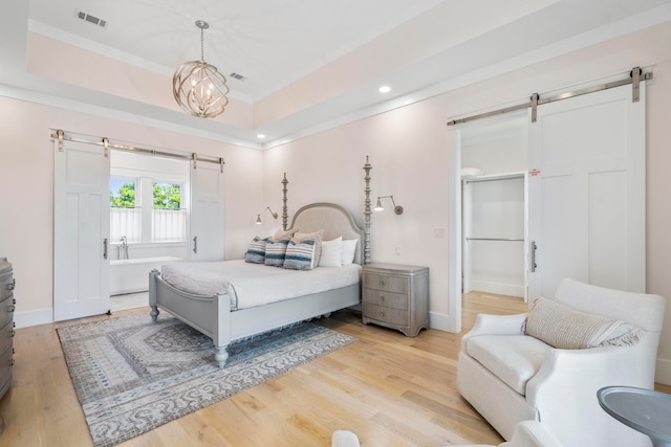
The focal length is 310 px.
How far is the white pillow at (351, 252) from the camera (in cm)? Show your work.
Endpoints: (350, 239), (350, 264)
True size ≈ 34.0 cm
Size in pixels = 264 − 239 = 25 px
Distance from the camera = focal length × true size / size in pixels = 310 × 34.0 / 25 = 421.6 cm
